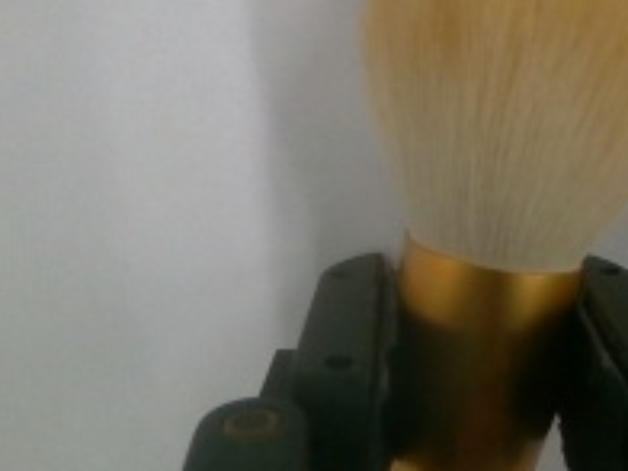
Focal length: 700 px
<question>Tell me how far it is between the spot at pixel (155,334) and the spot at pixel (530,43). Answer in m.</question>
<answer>0.071</answer>
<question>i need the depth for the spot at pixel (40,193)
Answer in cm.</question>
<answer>11.2</answer>
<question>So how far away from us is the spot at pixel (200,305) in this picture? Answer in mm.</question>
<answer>111</answer>
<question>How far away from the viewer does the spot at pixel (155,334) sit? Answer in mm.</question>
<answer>112</answer>
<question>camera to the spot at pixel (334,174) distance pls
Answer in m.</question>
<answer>0.107</answer>
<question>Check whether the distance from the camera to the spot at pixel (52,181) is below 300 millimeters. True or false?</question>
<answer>true</answer>
